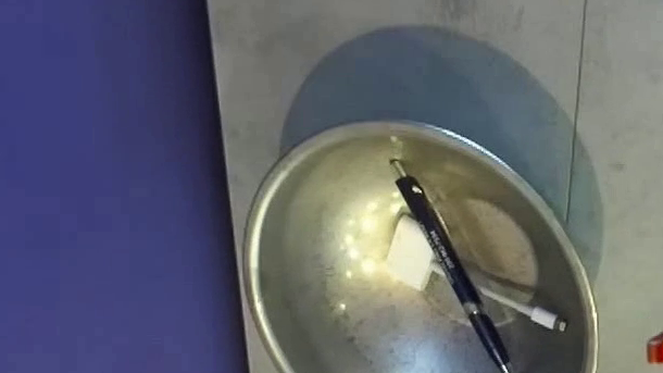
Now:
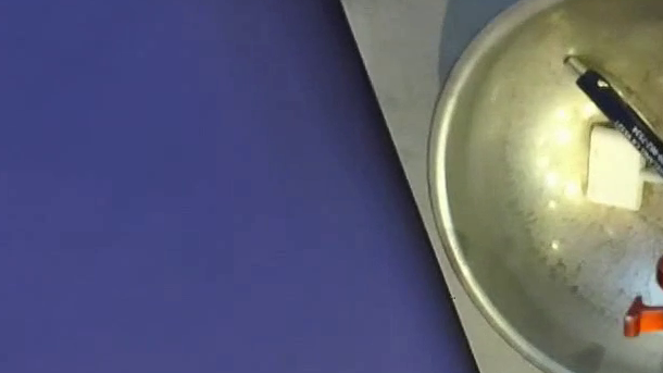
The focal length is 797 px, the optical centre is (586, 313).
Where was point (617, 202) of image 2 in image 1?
[406, 280]
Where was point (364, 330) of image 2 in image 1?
[146, 325]
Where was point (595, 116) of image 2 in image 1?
[404, 209]
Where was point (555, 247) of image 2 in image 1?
[345, 301]
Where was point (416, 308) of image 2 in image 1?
[203, 314]
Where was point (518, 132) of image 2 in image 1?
[338, 203]
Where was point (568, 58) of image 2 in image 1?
[394, 160]
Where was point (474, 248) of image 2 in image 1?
[271, 287]
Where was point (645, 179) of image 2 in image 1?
[433, 269]
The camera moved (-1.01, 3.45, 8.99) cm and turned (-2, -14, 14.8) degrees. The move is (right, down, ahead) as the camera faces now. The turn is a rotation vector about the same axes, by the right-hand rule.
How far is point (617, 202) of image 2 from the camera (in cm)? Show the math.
Match in image 1: (406, 280)
Lens distortion: small
With the camera's turn undone = (406, 280) rotated by (2, 14, -14.8) degrees = (596, 275)
Parallax in y = 275 − 202 = 73 px
Pixels from centre = 275 − 313 = -38 px
Depth = (focal length × move down − pixels from centre × move ahead) / parallax = (797 × 3.45 − (-38) × 8.99) / 73 = (2749.65 − (-341.62)) / 73 = 3091.27 / 73 = 42.3 cm
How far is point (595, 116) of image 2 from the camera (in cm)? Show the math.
Match in image 1: (404, 209)
Lens distortion: small
With the camera's turn undone = (404, 209) rotated by (2, 14, -14.8) degrees = (576, 208)
Parallax in y = 208 − 116 = 92 px
Pixels from centre = 208 − 313 = -105 px
Depth = (focal length × move down − pixels from centre × move ahead) / parallax = (797 × 3.45 − (-105) × 8.99) / 92 = (2749.65 − (-943.95)) / 92 = 3693.6 / 92 = 40.1 cm
